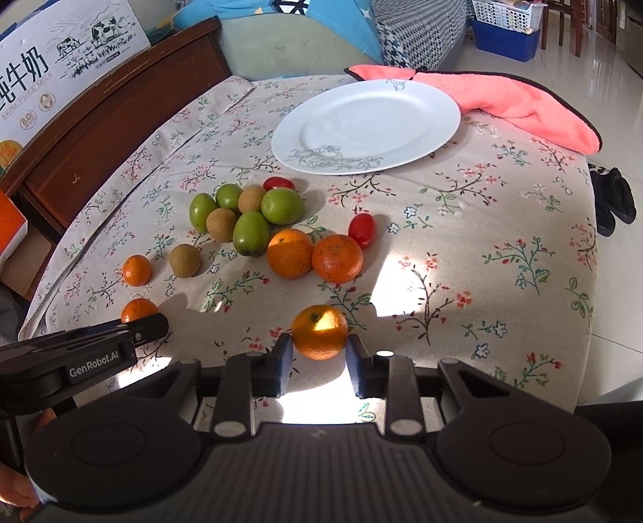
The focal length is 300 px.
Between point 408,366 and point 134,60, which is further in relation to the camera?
point 134,60

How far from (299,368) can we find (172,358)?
10.0 cm

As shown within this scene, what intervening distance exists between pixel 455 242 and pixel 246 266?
155 millimetres

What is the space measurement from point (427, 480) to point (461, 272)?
16.1 cm

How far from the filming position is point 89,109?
29.2cm

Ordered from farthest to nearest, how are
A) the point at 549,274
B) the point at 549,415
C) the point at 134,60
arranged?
the point at 134,60 > the point at 549,274 > the point at 549,415

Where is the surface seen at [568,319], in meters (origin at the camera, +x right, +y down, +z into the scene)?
(0.161, 0.031, 0.139)

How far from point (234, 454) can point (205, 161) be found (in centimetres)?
36.4

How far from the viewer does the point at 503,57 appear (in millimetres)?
1085

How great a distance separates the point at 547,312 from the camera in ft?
0.481

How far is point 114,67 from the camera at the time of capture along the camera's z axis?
0.335 metres

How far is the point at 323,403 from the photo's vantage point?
0.520 ft

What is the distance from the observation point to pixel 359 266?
185mm

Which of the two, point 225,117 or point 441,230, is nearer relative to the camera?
point 441,230

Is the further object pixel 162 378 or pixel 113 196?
pixel 113 196

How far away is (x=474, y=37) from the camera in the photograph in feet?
3.780

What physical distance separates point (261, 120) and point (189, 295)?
0.282 m

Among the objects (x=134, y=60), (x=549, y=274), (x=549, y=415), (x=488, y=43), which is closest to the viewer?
(x=549, y=415)

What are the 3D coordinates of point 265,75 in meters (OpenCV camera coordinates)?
(-0.102, -0.390, 0.499)

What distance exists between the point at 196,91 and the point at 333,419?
1.886ft

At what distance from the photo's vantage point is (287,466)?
0.046 m

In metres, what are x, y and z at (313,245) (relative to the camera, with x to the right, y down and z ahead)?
(-0.002, -0.017, 0.199)

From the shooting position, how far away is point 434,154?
0.816 ft
